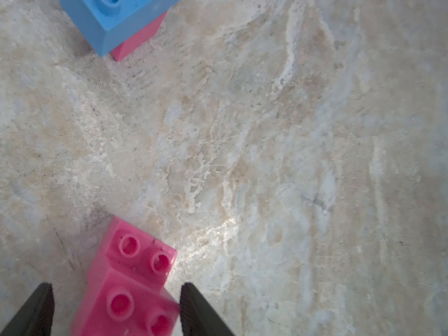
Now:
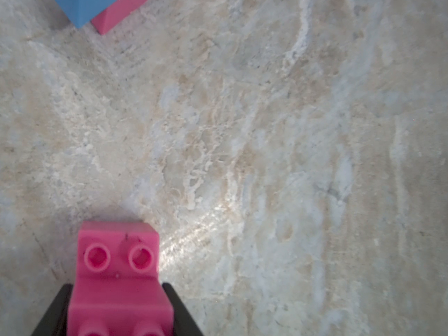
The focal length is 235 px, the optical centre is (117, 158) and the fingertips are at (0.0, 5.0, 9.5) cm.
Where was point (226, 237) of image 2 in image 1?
[223, 239]
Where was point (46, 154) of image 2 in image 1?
[67, 160]
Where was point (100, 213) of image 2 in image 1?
[112, 213]
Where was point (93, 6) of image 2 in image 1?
[114, 41]
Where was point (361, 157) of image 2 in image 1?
[343, 172]
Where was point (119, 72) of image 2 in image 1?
[131, 93]
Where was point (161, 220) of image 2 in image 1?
[165, 221]
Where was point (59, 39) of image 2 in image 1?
[81, 64]
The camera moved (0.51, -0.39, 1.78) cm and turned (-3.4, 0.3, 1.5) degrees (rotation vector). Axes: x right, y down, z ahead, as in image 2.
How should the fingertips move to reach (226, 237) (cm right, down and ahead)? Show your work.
In image 1: (223, 239)
Lens distortion: small
With the camera's turn undone = (223, 239) rotated by (3.4, -0.3, -1.5) degrees = (221, 221)
Disparity in y = 221 - 237 = -16 px
Pixels from centre = 221 - 158 = 63 px
Depth = (focal length × move down - pixels from centre × move ahead) / disparity = (235 × (-0.39) - 63 × 1.78) / (-16) = (-91.65 - 112.14) / (-16) = -203.79 / (-16) = 12.7 cm
Right of the camera ≈ 6.0 cm
Down from the camera ≈ 4.0 cm
Offset = (right, down, depth) - fingertips = (6.0, 4.0, 12.7) - (0.0, 5.0, 9.5) = (6.0, -1.0, 3.2) cm
Would closing now pinch that exact spot? no
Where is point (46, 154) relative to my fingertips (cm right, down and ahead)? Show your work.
In image 1: (67, 160)
Lens distortion: small
With the camera's turn undone = (67, 160) rotated by (3.4, -0.3, -1.5) degrees = (66, 147)
Disparity in x = 66 - 46 = 20 px
Pixels from centre = 66 - 117 = -51 px
Depth = (focal length × move right - pixels from centre × move ahead) / disparity = (235 × 0.51 - (-51) × 1.78) / 20 = (119.85 - (-90.78)) / 20 = 210.63 / 20 = 10.5 cm
Right of the camera = (x - centre x) × depth / focal length = (46 - 117) × 10.5 / 235 = -3.2 cm
Down from the camera = (y - centre y) × depth / focal length = (154 - 158) × 10.5 / 235 = -0.2 cm
Offset = (right, down, depth) - fingertips = (-3.2, -0.2, 10.5) - (0.0, 5.0, 9.5) = (-3.2, -5.2, 1.0) cm
Would closing now pinch that exact spot? no
